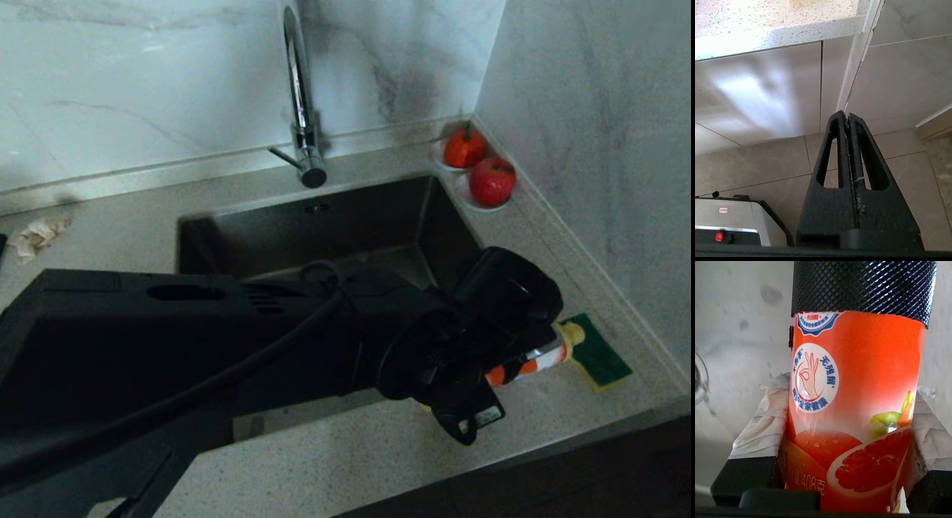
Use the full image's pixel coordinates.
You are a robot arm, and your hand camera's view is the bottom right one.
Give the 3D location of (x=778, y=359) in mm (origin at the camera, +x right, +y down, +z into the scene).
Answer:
(-75, -50, 386)

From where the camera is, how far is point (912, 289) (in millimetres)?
84

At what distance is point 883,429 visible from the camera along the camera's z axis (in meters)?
0.089

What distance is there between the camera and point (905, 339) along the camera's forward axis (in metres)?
0.086

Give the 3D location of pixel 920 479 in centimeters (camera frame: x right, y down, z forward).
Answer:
(3.6, 3.4, 8.7)

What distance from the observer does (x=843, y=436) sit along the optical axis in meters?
0.088

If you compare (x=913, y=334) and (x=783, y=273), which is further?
(x=783, y=273)

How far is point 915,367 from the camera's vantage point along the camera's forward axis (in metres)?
0.092

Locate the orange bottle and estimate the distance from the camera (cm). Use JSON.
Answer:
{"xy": [855, 411], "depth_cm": 8.6}

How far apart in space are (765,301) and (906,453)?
33.9cm

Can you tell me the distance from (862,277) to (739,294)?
34.2 cm

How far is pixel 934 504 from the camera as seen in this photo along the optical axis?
0.248ft

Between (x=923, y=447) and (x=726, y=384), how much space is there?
0.380 metres

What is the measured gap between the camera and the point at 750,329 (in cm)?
37.8

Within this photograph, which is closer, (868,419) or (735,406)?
(868,419)

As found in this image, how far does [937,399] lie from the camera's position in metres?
0.165

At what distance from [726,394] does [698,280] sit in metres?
0.189

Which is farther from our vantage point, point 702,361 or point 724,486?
point 702,361
